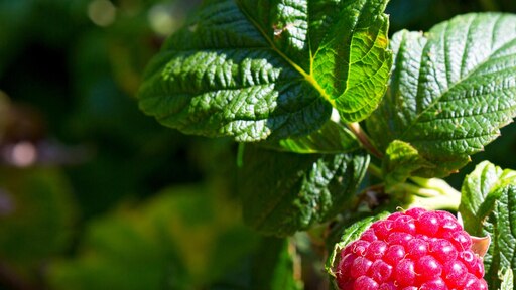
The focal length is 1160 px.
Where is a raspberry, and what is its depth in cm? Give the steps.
Pixel: (412, 271)
Endpoints: (336, 271), (483, 271)
Size in the image = 483 - 336 = 147 px
Actual size: about 1.9 cm
Distance from the camera = focal length * actual size / size in the image = 1160 * 1.9 / 147 = 15.0 cm
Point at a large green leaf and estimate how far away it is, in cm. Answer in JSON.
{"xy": [462, 86], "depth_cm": 17.1}
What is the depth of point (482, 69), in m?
0.173
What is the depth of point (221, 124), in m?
0.164
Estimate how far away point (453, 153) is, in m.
0.165
